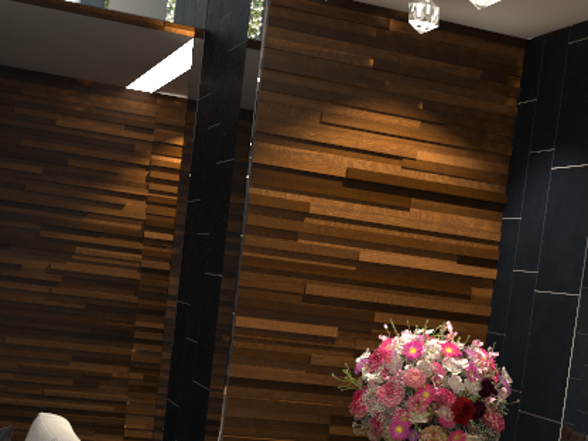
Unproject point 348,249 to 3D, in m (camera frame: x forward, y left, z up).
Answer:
(5.82, -0.26, -0.14)

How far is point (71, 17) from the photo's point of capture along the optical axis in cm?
733

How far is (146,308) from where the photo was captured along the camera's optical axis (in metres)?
9.88

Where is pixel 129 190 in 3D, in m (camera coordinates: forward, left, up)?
(9.87, 1.26, 0.21)

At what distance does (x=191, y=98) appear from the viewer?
7248 millimetres

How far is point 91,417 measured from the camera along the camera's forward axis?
384 inches

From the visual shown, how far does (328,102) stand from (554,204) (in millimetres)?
1147

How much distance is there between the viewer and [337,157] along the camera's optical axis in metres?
5.83

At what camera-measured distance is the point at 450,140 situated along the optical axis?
5976 millimetres

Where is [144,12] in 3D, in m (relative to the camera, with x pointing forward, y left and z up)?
(6.99, 0.78, 1.09)

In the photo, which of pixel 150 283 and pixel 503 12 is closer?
pixel 503 12

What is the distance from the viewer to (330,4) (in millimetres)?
5832

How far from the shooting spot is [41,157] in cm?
969

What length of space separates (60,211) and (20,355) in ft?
3.76

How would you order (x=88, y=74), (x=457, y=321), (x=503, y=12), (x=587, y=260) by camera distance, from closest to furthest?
(x=587, y=260)
(x=503, y=12)
(x=457, y=321)
(x=88, y=74)

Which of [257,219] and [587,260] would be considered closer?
[587,260]

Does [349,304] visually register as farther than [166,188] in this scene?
No

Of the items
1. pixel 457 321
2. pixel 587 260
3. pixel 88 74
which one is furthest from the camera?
pixel 88 74

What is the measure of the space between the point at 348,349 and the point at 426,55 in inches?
56.5

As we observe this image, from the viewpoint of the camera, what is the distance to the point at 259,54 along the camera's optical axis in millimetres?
5776

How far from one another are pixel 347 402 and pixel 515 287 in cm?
98

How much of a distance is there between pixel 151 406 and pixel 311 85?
477 cm

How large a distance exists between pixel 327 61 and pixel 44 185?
4420mm
